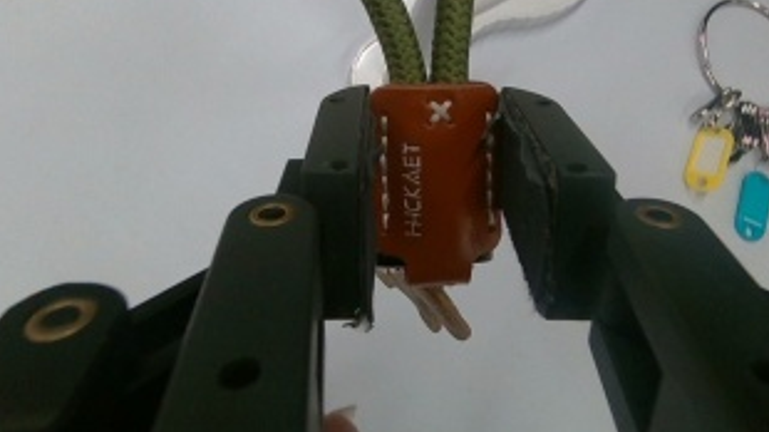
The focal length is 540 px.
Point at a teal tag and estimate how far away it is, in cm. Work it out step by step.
Location: (757, 187)
Endpoints: (747, 239), (760, 171)
Size in the image = √((760 − 747)² + (239 − 171)²) = 69 px
True size ≈ 4.7 cm
Distance from the camera = focal length × true size / size in the image = 540 × 4.7 / 69 = 36.8 cm
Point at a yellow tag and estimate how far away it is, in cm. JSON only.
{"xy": [713, 140], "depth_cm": 35.3}
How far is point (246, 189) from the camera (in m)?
0.297
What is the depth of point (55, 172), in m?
0.280
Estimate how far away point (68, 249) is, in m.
0.273
